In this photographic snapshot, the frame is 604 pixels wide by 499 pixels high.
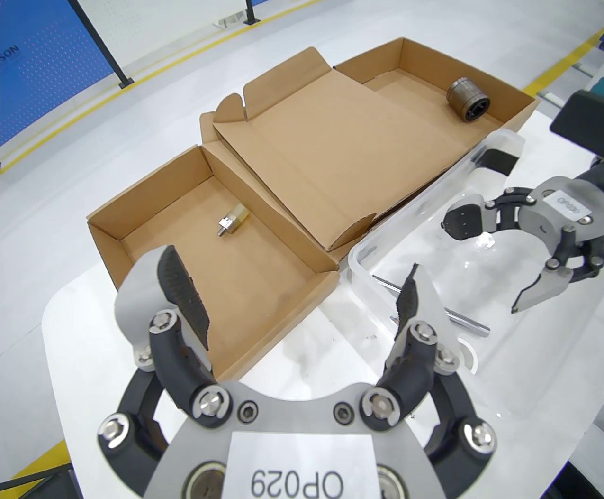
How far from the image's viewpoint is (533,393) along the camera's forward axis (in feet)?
0.80

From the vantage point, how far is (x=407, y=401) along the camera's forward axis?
0.207 ft

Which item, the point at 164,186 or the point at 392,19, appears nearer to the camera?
the point at 164,186

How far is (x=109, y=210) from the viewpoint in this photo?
32.9cm

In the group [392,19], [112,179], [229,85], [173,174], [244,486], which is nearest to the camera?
[244,486]

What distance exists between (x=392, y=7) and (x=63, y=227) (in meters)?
3.51

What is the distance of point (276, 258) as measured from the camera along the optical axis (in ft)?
1.12

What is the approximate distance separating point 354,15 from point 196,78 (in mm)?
1717

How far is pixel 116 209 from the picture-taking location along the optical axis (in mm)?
337

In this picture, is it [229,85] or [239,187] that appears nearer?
[239,187]

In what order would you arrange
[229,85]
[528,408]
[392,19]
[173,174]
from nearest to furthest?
[528,408]
[173,174]
[229,85]
[392,19]

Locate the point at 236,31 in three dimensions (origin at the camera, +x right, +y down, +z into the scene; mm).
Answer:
(-686, -2287, 2252)

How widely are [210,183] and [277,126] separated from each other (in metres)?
0.16

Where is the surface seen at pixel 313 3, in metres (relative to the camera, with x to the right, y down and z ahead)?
(0.138, -2.754, 2.403)

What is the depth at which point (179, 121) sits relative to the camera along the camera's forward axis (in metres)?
1.64

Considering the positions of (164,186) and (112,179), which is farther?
(112,179)

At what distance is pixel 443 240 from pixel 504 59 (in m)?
2.47

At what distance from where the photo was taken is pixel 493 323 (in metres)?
0.28

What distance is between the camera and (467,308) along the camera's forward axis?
292mm

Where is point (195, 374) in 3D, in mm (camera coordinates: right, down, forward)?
(-34, 40, 69)

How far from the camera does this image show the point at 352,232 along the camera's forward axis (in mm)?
263

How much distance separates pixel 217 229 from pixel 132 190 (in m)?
0.14

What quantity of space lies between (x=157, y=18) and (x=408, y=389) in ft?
10.08
